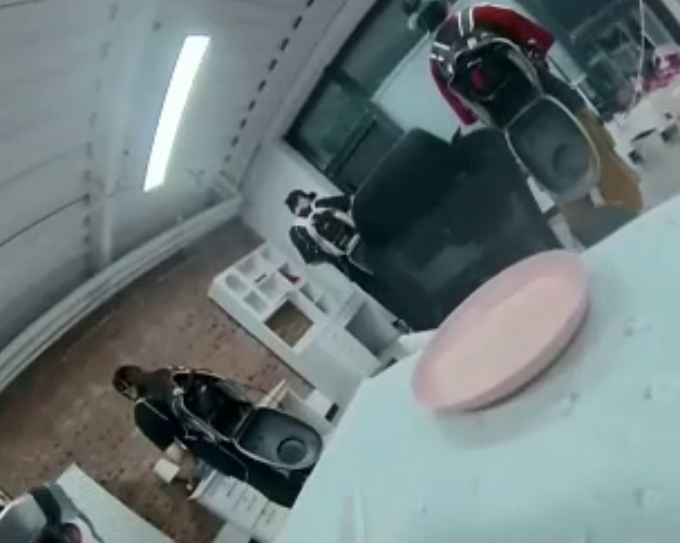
the point at (291, 132) ↔ the point at (564, 398) distance (m): 4.36
the point at (634, 372) → the point at (334, 336) length (m): 3.14
Distance (the point at (92, 441), the point at (77, 170)) (m): 2.05
nearer item, the point at (77, 170) vs the point at (634, 372): point at (634, 372)
nearest pick (the point at (247, 372), the point at (92, 441)): point at (92, 441)
estimated depth of the point at (334, 336) (m): 3.26
front-most of the point at (564, 398), the point at (291, 132): point at (564, 398)
